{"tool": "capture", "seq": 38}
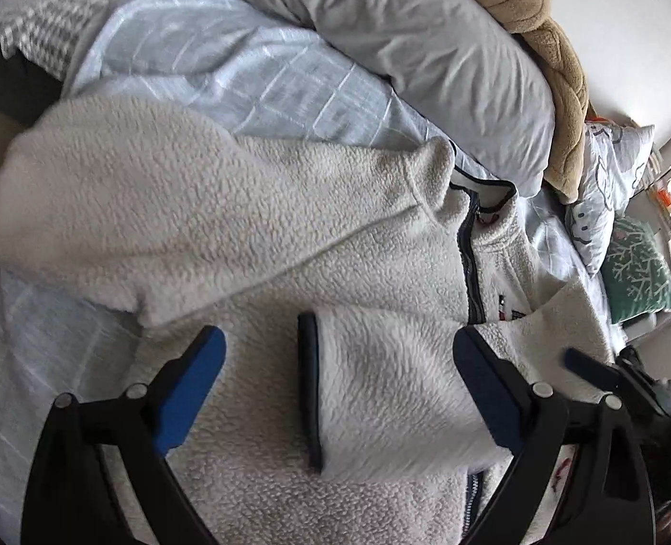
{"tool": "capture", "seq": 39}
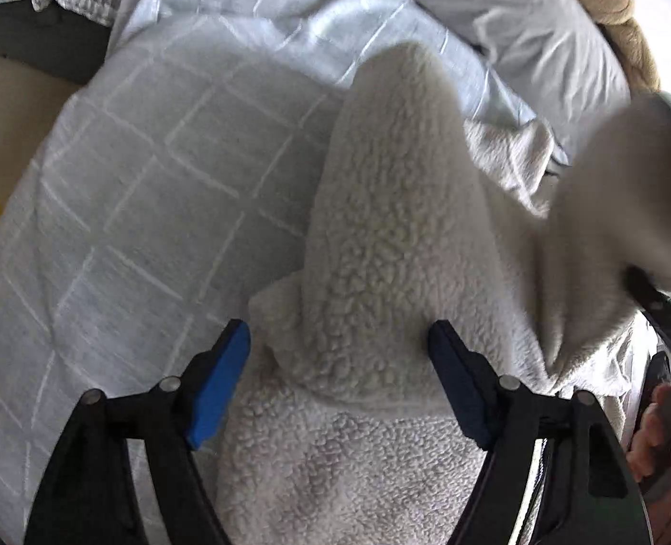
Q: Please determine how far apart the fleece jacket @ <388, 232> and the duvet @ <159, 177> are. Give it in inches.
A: Around 5.0 inches.
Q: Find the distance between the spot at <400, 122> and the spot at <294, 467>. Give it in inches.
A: Around 6.7 inches.
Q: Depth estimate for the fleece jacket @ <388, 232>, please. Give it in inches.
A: Around 4.5 inches.
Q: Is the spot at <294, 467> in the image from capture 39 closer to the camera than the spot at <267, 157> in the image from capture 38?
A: Yes.
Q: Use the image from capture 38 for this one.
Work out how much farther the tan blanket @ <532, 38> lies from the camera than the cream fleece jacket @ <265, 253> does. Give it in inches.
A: Around 3.7 inches.
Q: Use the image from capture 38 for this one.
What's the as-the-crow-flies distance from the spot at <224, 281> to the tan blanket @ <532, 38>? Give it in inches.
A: Around 23.5 inches.
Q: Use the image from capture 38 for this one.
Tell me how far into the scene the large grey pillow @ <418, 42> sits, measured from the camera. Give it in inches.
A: Around 12.7 inches.
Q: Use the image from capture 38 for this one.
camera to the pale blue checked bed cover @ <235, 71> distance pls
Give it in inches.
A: Around 10.5 inches.
